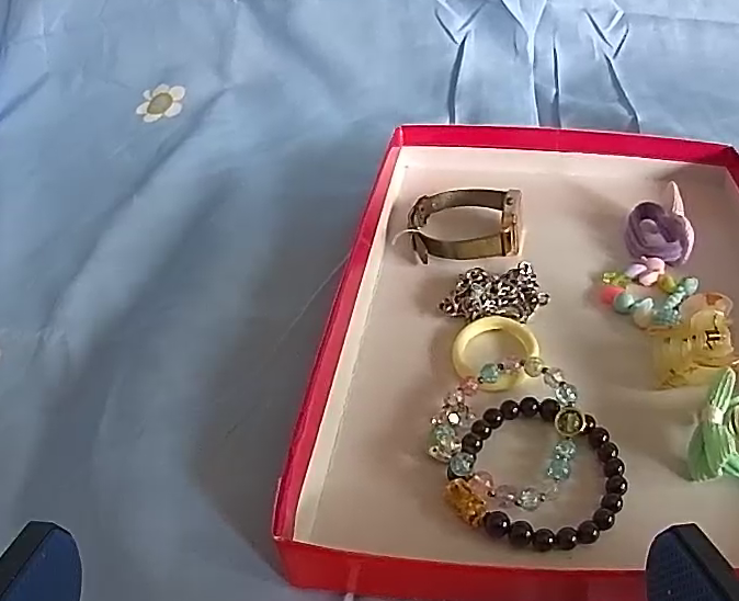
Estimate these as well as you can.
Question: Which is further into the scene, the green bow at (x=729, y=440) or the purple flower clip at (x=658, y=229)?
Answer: The purple flower clip.

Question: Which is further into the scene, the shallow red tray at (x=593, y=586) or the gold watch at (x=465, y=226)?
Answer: The gold watch.

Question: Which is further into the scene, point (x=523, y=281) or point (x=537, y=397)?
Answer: Point (x=523, y=281).

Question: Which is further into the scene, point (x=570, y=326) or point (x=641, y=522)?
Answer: Point (x=570, y=326).

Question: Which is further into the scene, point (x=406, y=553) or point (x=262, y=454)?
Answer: Point (x=262, y=454).

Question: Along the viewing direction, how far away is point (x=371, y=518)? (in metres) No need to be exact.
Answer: 0.22 m.

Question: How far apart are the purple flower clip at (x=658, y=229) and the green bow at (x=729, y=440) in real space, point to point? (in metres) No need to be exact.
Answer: 0.15 m.

